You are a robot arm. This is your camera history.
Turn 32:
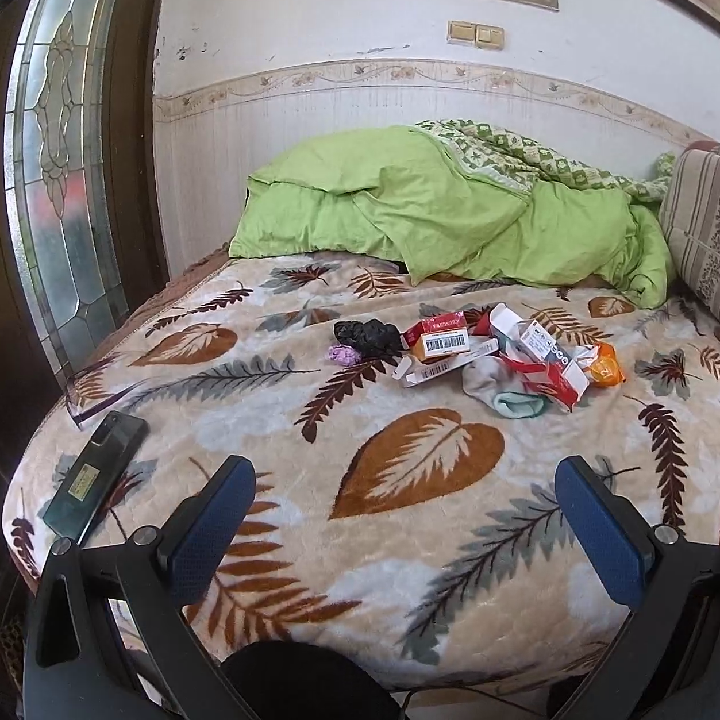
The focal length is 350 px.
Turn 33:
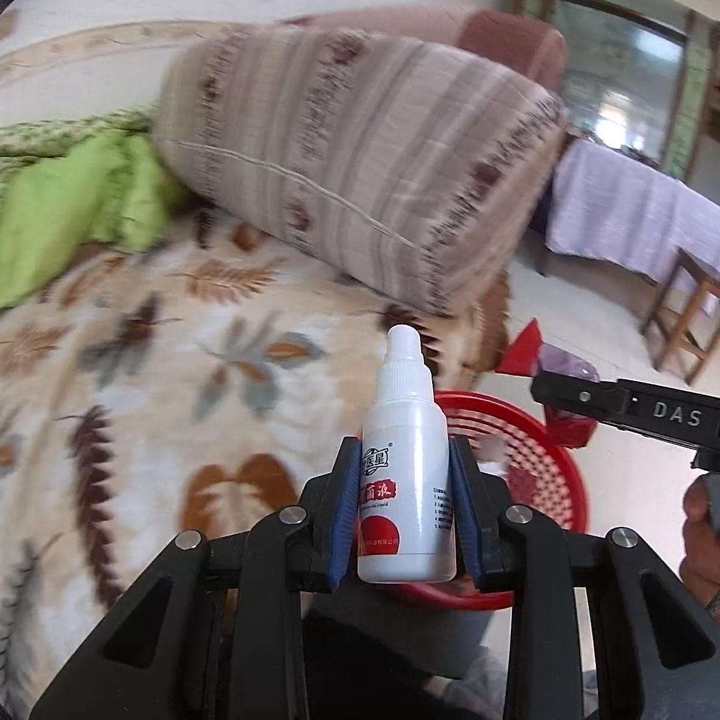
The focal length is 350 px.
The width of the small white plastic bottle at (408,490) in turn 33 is 2.7 centimeters.
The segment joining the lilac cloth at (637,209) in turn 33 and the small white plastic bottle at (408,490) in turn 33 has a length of 183.8 centimeters.
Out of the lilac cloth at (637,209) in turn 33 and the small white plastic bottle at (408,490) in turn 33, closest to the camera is the small white plastic bottle.
